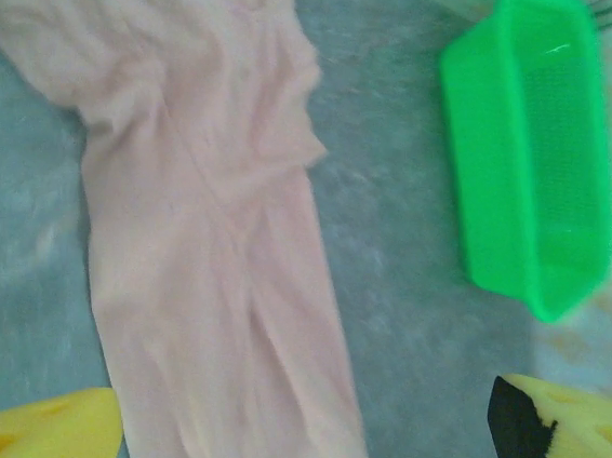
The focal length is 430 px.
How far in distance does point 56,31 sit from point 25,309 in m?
0.17

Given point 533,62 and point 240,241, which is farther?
point 533,62

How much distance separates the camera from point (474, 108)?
0.47m

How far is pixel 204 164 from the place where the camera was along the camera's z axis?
0.32m

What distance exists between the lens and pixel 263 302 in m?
0.35

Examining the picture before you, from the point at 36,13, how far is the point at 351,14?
276mm

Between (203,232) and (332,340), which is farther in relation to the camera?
(332,340)

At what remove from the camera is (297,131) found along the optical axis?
37.3 cm

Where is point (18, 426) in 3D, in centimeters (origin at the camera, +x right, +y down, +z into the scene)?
(-4.8, 3.3, 6.8)

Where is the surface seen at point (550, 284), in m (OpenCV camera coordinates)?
(0.308, 0.070, 0.535)

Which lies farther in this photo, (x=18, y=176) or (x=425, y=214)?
(x=425, y=214)

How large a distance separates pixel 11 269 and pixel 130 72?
0.478ft

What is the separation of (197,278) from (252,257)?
5.0 centimetres

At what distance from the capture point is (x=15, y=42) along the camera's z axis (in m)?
0.24

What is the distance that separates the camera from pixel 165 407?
11.57 inches

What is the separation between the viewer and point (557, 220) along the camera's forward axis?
57.1cm

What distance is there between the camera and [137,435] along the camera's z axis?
0.921 feet

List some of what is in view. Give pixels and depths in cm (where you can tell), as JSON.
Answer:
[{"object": "green basket", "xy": [530, 153]}, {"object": "cloth", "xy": [217, 283], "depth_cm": 32.2}]
